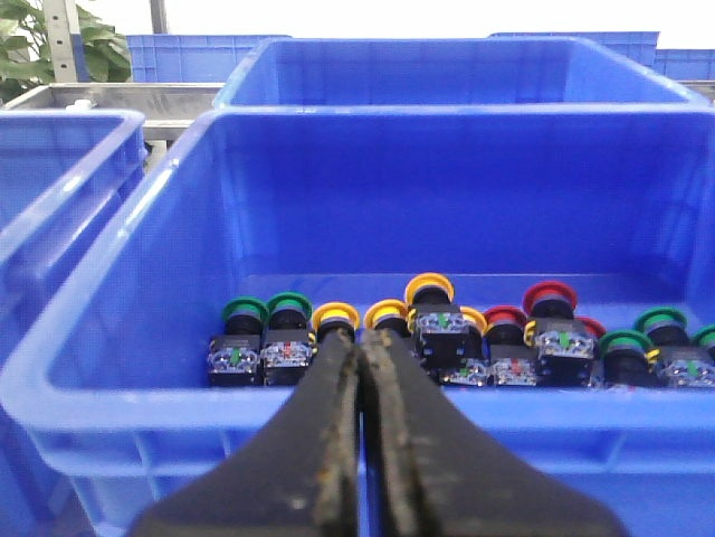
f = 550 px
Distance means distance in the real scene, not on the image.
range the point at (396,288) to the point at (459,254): 69 mm
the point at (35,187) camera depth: 474 mm
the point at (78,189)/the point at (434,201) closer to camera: the point at (78,189)
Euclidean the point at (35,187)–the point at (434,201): 346 mm
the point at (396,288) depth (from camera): 508 mm
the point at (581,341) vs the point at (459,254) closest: the point at (581,341)
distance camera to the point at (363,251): 516 mm
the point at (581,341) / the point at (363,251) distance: 214 mm
